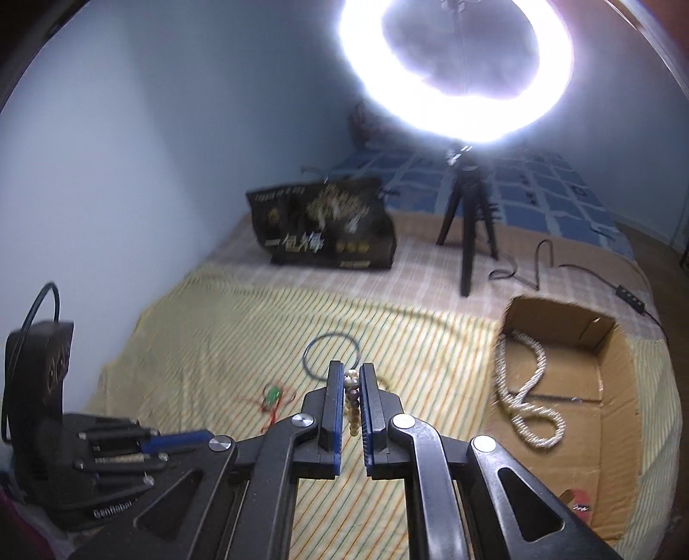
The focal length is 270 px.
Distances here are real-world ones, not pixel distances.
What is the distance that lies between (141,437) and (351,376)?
0.168m

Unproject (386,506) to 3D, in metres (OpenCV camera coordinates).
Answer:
(0.037, 0.189, 0.186)

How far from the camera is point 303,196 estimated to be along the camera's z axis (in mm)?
378

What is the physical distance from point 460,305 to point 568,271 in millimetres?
234

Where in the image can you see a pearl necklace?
[352, 401]

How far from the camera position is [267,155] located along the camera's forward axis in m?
0.656

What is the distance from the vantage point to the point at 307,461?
68 mm

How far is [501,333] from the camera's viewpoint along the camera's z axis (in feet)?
0.903

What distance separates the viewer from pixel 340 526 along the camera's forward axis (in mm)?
177

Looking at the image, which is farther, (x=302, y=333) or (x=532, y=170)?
(x=532, y=170)

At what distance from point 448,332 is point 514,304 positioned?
90 mm

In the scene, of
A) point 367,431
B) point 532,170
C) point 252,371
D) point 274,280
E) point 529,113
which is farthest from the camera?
point 532,170

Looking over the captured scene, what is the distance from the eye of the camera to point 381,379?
28.6cm

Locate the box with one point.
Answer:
[612, 379]

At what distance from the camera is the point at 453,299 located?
35.1 centimetres

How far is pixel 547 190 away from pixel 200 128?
0.977 metres

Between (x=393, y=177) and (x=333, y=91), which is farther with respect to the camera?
(x=333, y=91)

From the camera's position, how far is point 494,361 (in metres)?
0.212

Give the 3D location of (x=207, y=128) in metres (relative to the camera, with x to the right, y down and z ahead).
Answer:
(-0.324, -0.399, 0.461)
